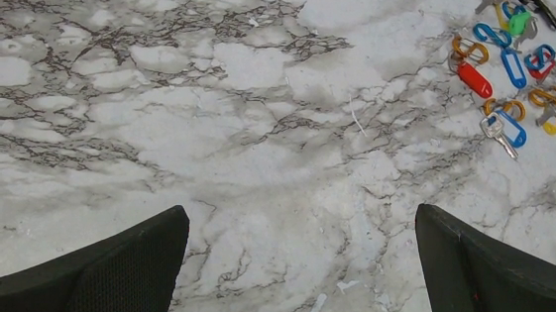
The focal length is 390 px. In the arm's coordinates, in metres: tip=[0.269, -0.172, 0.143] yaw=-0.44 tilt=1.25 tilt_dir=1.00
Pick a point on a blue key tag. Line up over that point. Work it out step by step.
Blue key tag: at (511, 61)
Where the gripper would land: (237, 254)
Error right in the image: about 0.289 m
Error up in the image: about 0.224 m
Image right, in the arm's axes = (cos(yaw), sin(yaw)) = (cos(-0.44), sin(-0.44)) = (0.905, -0.426)
Image up, in the arm's axes = (-sin(yaw), cos(yaw)) = (0.426, 0.905)
Move = error right * image right + error up * image up = 0.289 * (0.905, -0.426) + 0.224 * (0.426, 0.905) = (0.357, 0.080) m
New position = tip + move = (0.269, -0.172) + (0.357, 0.080) = (0.626, -0.092) m
Distance to move = sqrt(0.357^2 + 0.080^2) = 0.366 m
Lined up before the move (within 0.02 m)? 0.366 >= 0.02, so no
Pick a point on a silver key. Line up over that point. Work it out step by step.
Silver key: at (492, 125)
Where the gripper would land: (237, 254)
Error right in the image: about 0.246 m
Error up in the image: about 0.139 m
Image right, in the arm's axes = (cos(yaw), sin(yaw)) = (cos(-0.44), sin(-0.44)) = (0.905, -0.426)
Image up, in the arm's axes = (-sin(yaw), cos(yaw)) = (0.426, 0.905)
Move = error right * image right + error up * image up = 0.246 * (0.905, -0.426) + 0.139 * (0.426, 0.905) = (0.282, 0.021) m
New position = tip + move = (0.269, -0.172) + (0.282, 0.021) = (0.551, -0.151) m
Distance to move = sqrt(0.282^2 + 0.021^2) = 0.283 m
Lined up before the move (within 0.02 m)? 0.283 >= 0.02, so no
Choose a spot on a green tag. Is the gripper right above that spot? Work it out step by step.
Green tag: at (518, 21)
Where the gripper would land: (237, 254)
Error right in the image: about 0.301 m
Error up in the image: about 0.276 m
Image right, in the arm's axes = (cos(yaw), sin(yaw)) = (cos(-0.44), sin(-0.44)) = (0.905, -0.426)
Image up, in the arm's axes = (-sin(yaw), cos(yaw)) = (0.426, 0.905)
Move = error right * image right + error up * image up = 0.301 * (0.905, -0.426) + 0.276 * (0.426, 0.905) = (0.390, 0.122) m
New position = tip + move = (0.269, -0.172) + (0.390, 0.122) = (0.659, -0.050) m
Distance to move = sqrt(0.390^2 + 0.122^2) = 0.409 m
Lined up (within 0.02 m)? 0.409 >= 0.02, so no
